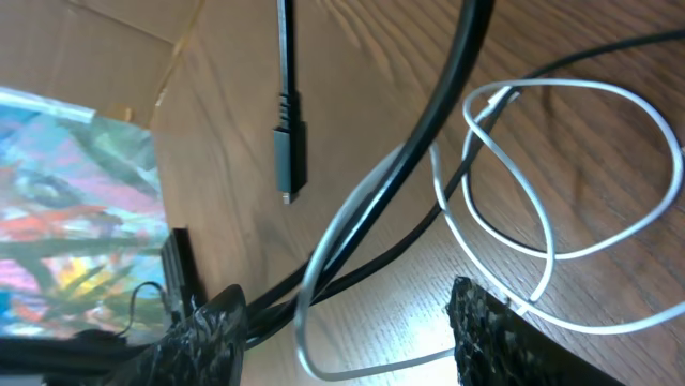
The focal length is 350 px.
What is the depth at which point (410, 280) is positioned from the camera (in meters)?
0.26

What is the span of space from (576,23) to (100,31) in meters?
0.74

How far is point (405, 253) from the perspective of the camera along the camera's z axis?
26.5 centimetres

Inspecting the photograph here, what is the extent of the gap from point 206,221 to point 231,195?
0.256ft

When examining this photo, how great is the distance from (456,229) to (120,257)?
3.749 ft

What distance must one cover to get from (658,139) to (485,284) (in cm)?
11.8

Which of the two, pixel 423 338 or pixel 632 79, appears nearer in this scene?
pixel 632 79

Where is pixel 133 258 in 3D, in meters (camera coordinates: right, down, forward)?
(-0.658, 0.215, 1.102)

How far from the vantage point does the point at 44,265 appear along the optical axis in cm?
96.0

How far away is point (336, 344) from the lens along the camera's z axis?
30.1 cm

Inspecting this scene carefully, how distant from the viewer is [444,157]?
0.830 feet

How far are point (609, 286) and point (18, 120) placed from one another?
36.94 inches

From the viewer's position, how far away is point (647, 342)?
0.16m

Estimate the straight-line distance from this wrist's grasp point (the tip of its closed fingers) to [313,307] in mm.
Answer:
245

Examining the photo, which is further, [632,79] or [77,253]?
[77,253]

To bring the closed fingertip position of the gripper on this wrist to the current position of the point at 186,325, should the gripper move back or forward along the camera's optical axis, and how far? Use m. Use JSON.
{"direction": "back", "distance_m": 0.019}

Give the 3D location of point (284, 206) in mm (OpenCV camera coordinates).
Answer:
(-60, 16, 381)

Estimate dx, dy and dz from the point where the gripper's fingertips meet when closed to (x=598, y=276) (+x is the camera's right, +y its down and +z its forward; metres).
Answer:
(0.136, 0.009, 0.086)

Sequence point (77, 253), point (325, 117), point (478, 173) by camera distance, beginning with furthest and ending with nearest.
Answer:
point (77, 253) > point (325, 117) > point (478, 173)

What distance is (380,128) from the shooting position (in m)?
0.30

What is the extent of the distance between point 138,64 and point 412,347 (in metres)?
0.73

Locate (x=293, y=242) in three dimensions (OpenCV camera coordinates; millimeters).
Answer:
(-47, 53, 360)

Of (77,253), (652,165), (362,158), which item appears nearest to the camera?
(652,165)

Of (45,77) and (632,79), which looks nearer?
(632,79)

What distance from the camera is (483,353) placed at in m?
0.07

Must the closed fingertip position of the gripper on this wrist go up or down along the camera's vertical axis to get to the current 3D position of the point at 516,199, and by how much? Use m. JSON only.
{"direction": "up", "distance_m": 0.030}

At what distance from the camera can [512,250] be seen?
212 mm
